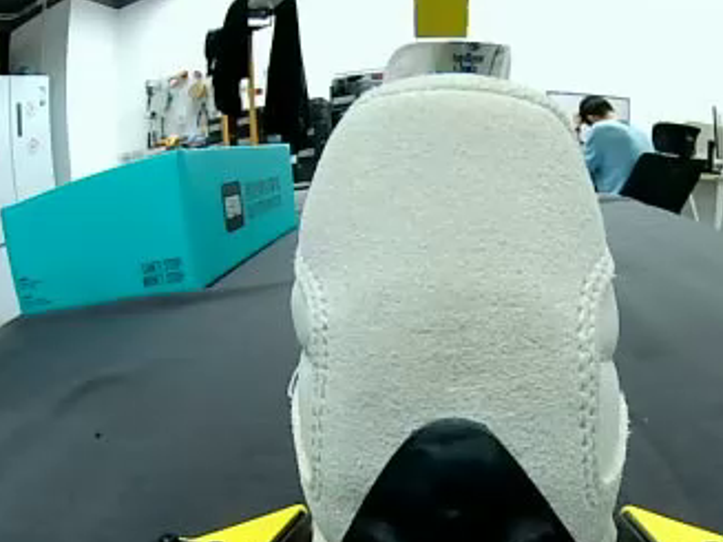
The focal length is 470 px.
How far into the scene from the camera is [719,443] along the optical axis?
0.133 m

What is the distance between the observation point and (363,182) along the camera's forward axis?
8.2cm

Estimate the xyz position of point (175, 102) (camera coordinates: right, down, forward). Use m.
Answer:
(-1.488, -1.317, 3.283)

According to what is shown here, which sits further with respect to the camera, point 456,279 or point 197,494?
point 197,494

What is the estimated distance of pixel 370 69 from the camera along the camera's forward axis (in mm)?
2941

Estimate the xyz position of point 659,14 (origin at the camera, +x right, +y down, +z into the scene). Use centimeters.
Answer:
(199.4, -200.1, 253.3)

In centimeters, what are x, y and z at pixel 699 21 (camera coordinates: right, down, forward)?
(233.4, -203.5, 246.4)

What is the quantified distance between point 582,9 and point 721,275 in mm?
3185

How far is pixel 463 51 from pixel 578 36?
3.321m

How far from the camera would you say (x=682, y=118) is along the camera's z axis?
2679 mm

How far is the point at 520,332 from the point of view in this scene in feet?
0.235

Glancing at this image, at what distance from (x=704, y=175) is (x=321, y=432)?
129.34 inches

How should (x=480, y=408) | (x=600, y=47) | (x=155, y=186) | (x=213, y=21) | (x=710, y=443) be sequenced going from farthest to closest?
(x=213, y=21), (x=600, y=47), (x=155, y=186), (x=710, y=443), (x=480, y=408)

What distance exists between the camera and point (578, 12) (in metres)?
2.667

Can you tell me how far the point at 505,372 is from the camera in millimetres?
71

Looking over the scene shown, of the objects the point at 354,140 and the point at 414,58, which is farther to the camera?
the point at 414,58

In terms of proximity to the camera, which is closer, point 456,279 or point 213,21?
point 456,279

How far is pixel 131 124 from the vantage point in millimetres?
3366

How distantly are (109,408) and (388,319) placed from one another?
0.743 feet

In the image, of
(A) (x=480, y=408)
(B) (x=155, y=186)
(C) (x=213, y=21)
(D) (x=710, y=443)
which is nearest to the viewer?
(A) (x=480, y=408)

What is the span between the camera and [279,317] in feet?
1.120

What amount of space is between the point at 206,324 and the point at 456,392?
0.308 metres

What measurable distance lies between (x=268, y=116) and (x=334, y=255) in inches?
100.56
